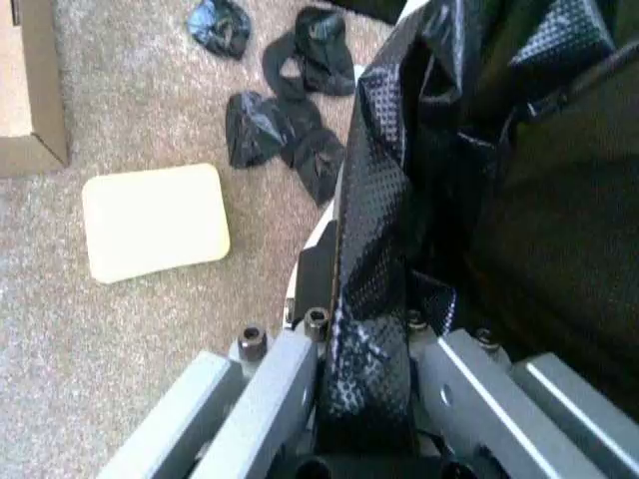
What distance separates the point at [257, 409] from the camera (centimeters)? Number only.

6.7

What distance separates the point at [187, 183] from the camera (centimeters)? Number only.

29.3

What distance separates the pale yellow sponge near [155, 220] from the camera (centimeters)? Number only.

28.2

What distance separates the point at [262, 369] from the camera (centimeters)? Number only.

7.6

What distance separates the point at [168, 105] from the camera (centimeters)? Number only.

32.1

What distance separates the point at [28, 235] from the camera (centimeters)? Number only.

27.2

